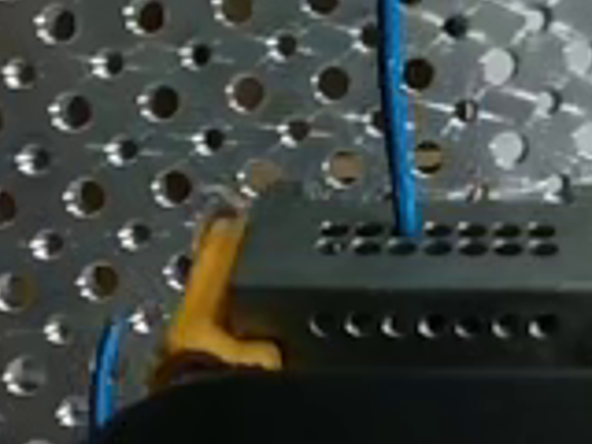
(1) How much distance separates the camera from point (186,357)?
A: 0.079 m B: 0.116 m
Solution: B
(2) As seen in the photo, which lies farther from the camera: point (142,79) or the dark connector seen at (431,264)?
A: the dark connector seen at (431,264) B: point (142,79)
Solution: B
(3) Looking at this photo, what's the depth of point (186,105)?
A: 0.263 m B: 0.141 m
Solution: A
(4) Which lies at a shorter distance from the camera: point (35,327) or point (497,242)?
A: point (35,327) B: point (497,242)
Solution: B
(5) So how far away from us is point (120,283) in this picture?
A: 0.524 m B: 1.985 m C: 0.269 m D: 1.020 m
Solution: C
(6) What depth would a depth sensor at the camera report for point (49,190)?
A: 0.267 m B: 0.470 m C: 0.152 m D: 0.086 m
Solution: A
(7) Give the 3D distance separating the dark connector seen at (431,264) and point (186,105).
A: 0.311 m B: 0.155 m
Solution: B
